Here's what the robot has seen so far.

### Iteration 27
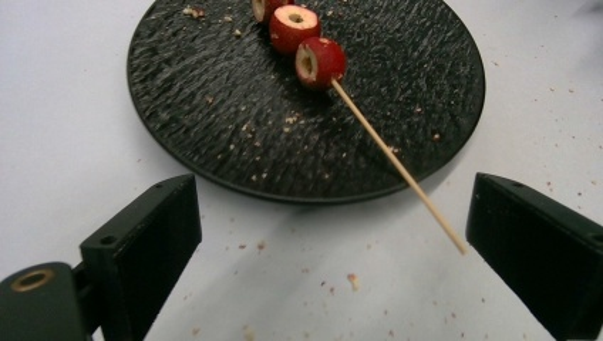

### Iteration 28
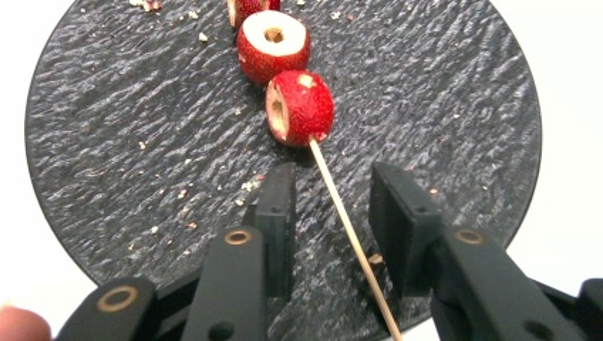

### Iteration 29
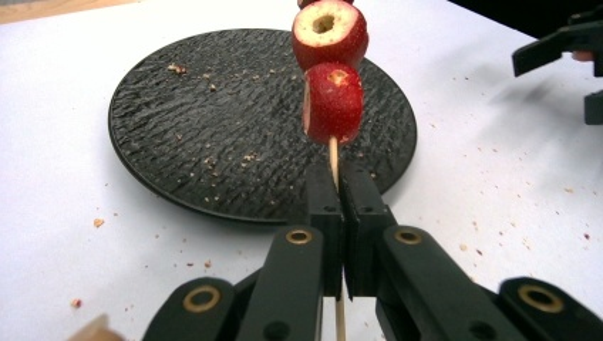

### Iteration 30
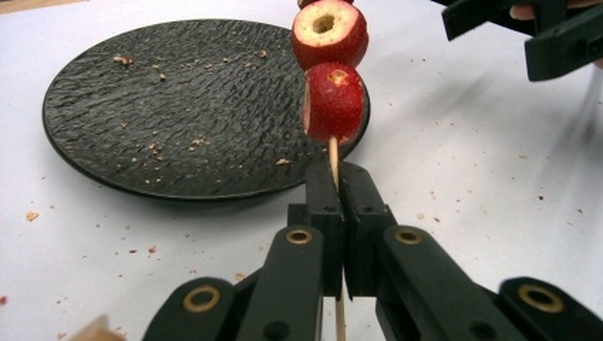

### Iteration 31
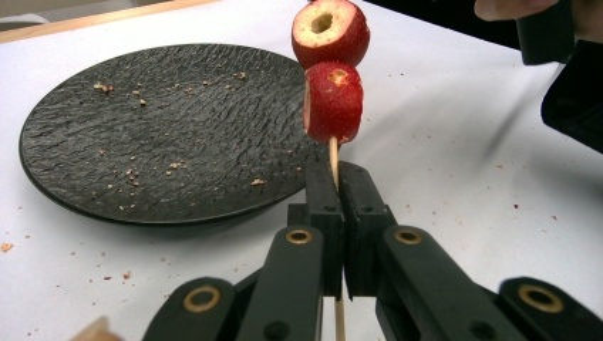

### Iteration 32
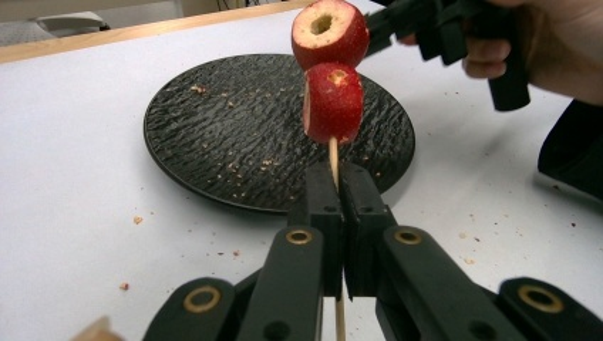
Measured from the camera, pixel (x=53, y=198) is 19 cm away.
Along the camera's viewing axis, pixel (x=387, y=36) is 20 cm out.
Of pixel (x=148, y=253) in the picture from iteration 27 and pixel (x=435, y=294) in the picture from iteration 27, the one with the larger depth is pixel (x=435, y=294) in the picture from iteration 27.
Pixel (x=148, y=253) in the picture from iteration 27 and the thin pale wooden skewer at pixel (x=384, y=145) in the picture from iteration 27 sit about 12 cm from each other.
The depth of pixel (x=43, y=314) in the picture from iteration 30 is 13 cm.
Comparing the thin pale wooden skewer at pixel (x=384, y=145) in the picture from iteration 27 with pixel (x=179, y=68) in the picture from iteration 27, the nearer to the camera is the thin pale wooden skewer at pixel (x=384, y=145) in the picture from iteration 27.
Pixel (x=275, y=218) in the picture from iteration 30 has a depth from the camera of 17 cm.
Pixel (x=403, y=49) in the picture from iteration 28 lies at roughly 15 cm from the camera.
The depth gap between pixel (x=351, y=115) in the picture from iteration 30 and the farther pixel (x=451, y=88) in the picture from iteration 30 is 20 cm.
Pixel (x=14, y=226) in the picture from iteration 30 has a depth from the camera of 15 cm.
